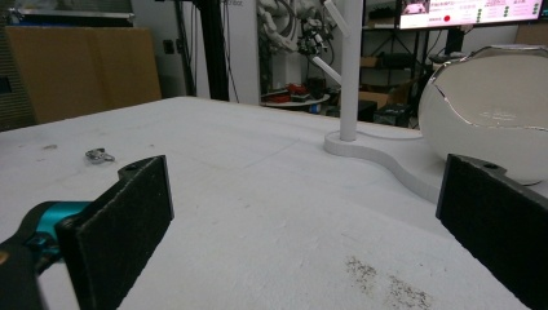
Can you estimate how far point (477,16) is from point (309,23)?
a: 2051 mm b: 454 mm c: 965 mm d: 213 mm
a
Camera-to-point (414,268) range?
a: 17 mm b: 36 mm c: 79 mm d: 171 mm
d
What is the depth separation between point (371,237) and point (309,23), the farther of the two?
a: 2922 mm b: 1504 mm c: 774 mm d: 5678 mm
a
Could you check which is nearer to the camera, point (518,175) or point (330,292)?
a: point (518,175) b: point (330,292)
b
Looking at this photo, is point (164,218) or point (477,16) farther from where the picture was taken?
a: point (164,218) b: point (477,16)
b
